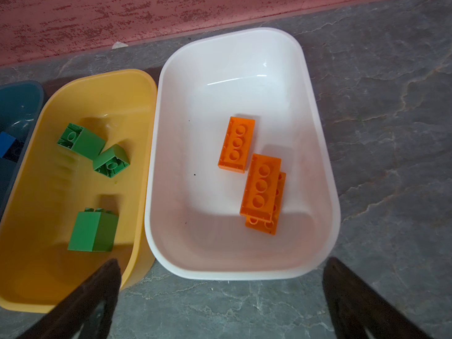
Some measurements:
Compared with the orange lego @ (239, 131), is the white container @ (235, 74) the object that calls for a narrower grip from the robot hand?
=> no
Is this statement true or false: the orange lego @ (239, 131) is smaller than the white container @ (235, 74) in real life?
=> true
